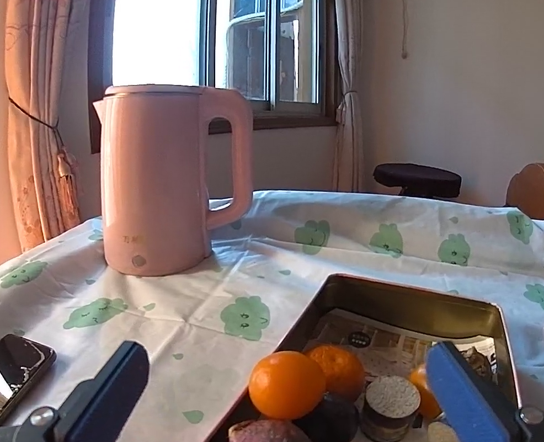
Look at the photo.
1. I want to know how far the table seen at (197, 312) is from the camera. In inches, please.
About 11.7 inches
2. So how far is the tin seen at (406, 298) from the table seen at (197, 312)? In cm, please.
About 18.5 centimetres
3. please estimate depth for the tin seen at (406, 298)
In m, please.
About 0.256 metres
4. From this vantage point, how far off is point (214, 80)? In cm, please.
About 144.4 centimetres
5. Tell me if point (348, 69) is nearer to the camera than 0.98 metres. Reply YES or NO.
NO
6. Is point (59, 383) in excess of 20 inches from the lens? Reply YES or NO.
NO
